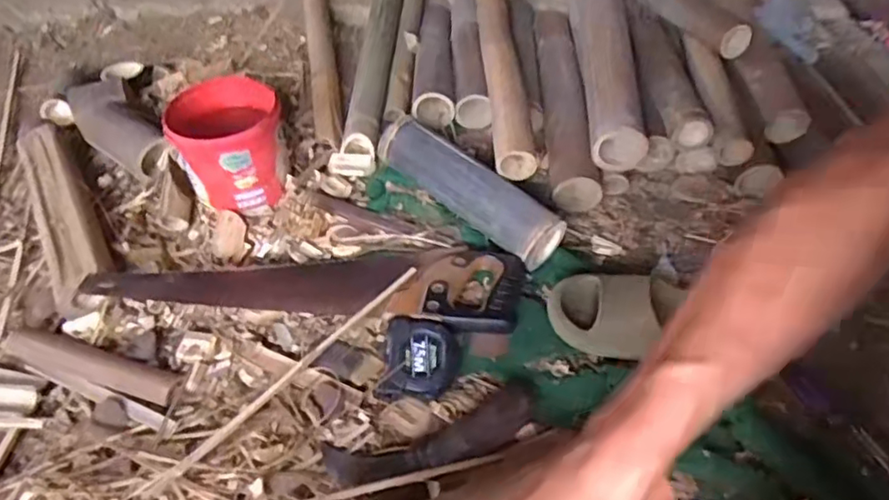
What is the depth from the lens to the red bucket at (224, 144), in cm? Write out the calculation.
Edges: (242, 74), (242, 214)
Real span across the line of sight ≈ 18.9 cm
Span in pixels = 214 - 74 = 140 px
Focal length ≈ 630 px
Depth = focal length × real span / span in pixels = 630 × 18.9 / 140 = 85.0 cm
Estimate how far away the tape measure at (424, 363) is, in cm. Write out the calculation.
Edges: (385, 358), (463, 358)
Real span across the line of sight ≈ 8.5 cm
Span in pixels = 463 - 385 = 78 px
Depth = focal length × real span / span in pixels = 630 × 8.5 / 78 = 68.7 cm
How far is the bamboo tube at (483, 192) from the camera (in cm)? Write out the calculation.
Edges: (386, 128), (554, 250)
Real span across the line of sight ≈ 27.5 cm
Span in pixels = √((554 - 386)² + (250 - 128)²) = 208 px
Depth = focal length × real span / span in pixels = 630 × 27.5 / 208 = 83.3 cm
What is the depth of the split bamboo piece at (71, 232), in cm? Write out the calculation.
Edges: (44, 122), (90, 312)
Real span across the line of sight ≈ 27.1 cm
Span in pixels = √((90 - 44)² + (312 - 122)²) = 195 px
Depth = focal length × real span / span in pixels = 630 × 27.1 / 195 = 87.6 cm
